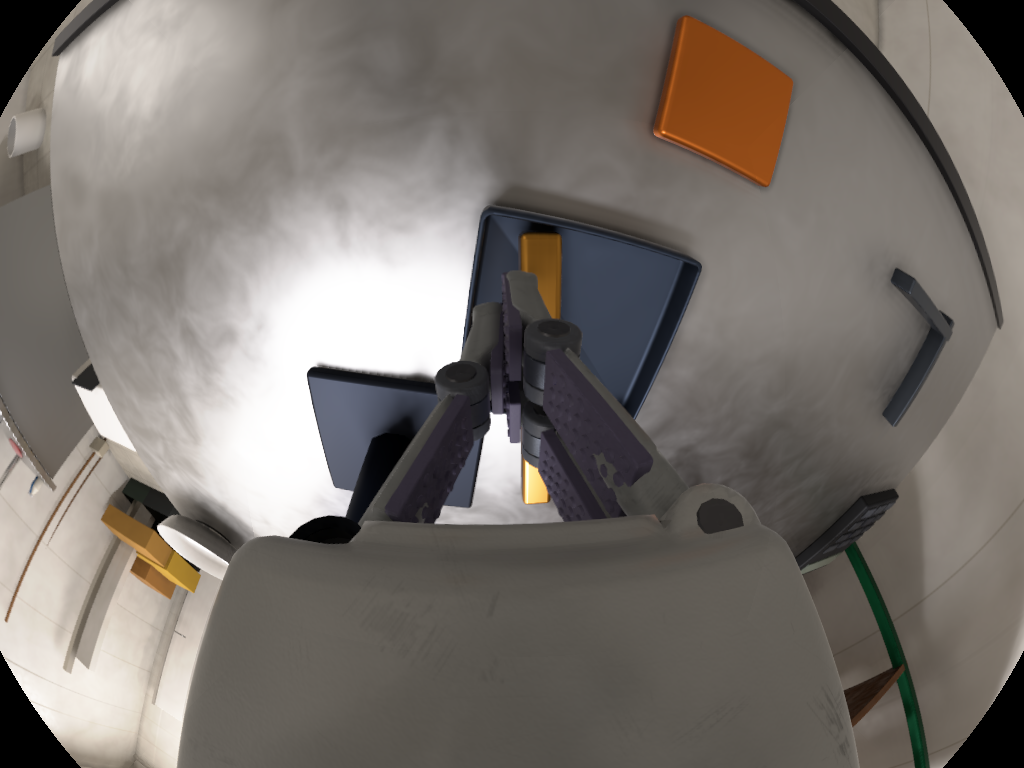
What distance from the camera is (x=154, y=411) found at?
0.841ft

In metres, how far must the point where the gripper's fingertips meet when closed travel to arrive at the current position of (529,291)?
0.025

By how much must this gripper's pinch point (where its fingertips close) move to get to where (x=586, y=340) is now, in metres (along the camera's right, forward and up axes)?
(0.052, 0.095, 0.012)

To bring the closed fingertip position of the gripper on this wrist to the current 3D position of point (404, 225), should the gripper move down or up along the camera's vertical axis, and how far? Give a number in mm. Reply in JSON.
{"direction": "up", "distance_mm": 75}

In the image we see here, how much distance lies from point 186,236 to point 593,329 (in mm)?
309

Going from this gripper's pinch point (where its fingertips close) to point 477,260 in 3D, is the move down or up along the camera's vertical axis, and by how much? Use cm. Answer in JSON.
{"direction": "up", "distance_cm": 4.8}

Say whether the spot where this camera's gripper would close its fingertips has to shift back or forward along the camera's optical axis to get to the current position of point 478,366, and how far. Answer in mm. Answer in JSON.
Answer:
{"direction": "back", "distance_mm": 33}

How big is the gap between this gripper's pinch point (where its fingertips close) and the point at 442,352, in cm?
11.1

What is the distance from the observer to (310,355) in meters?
0.227

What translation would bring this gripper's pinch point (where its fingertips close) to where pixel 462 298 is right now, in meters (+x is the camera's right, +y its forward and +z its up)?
(-0.028, 0.079, 0.036)

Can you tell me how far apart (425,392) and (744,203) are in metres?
0.252

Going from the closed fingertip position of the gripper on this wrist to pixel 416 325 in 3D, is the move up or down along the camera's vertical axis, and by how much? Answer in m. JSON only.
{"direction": "up", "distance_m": 0.022}

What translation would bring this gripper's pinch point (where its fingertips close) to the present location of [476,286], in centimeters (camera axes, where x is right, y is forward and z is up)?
(-1.8, 7.0, 4.1)

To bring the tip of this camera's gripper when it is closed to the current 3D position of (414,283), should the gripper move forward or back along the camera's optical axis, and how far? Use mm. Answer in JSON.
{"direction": "forward", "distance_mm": 72}

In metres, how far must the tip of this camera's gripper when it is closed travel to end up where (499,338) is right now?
0.018

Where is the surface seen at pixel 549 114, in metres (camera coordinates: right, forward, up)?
(0.020, 0.145, 0.143)

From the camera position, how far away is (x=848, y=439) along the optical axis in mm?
321

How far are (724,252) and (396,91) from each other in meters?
0.221

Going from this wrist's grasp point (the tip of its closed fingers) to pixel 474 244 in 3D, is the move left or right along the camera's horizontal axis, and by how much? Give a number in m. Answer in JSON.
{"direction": "left", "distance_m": 0.019}

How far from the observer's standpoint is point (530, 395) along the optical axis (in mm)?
93
